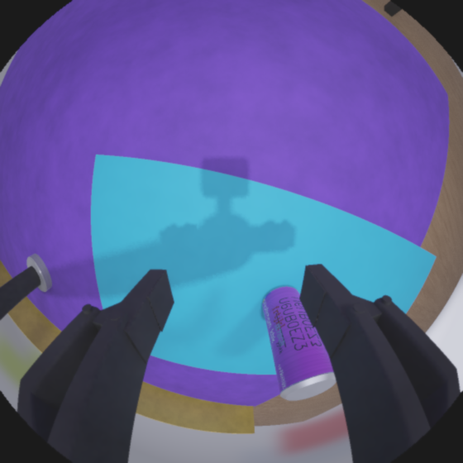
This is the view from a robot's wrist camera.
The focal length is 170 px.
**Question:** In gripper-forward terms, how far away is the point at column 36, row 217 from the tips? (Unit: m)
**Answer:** 0.110 metres

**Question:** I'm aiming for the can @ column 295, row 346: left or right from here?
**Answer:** right

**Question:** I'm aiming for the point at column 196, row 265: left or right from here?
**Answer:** left

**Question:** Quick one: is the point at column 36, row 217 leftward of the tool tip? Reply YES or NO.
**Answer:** YES

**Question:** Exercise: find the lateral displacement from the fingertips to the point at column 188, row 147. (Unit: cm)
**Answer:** left by 4.8 centimetres

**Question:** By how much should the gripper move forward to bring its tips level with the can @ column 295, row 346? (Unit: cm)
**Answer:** 1.3 centimetres

